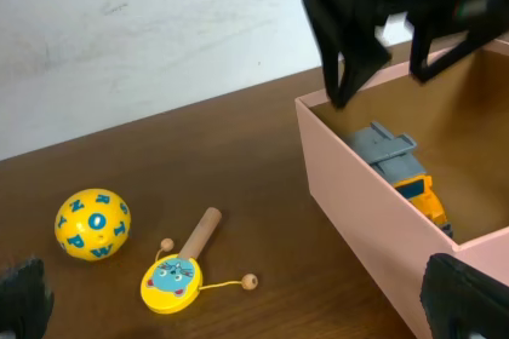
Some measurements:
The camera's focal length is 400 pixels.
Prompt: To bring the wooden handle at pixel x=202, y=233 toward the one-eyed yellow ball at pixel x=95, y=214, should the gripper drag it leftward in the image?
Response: yes

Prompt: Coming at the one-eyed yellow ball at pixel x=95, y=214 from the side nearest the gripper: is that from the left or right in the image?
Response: right

